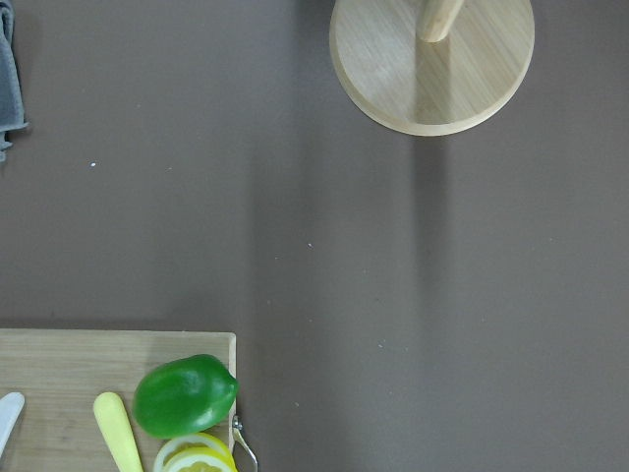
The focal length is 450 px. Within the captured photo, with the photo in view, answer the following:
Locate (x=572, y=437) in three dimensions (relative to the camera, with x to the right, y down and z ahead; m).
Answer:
(0.186, 0.147, 0.328)

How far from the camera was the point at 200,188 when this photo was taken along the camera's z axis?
35.3 centimetres

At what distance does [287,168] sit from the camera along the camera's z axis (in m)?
0.349

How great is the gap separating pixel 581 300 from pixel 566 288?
0.044ft

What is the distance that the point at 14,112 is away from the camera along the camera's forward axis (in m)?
0.358

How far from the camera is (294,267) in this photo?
347mm

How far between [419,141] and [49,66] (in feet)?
0.984

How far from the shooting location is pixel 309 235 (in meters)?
0.347

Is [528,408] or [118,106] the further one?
[118,106]

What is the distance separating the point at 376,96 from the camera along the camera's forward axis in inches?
13.23

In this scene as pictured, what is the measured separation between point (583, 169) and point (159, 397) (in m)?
0.336

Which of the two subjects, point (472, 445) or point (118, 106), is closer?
point (472, 445)

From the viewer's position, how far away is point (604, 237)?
0.332 m

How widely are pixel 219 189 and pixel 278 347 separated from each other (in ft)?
0.426

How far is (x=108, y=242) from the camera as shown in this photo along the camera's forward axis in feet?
1.169

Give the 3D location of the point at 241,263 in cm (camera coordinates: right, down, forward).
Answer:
(-5.7, 2.2, 34.9)

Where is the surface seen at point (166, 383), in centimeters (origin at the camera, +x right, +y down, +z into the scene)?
(-9.6, 9.5, 29.1)

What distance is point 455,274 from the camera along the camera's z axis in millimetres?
338

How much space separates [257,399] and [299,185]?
0.545 ft

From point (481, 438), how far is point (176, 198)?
291 mm
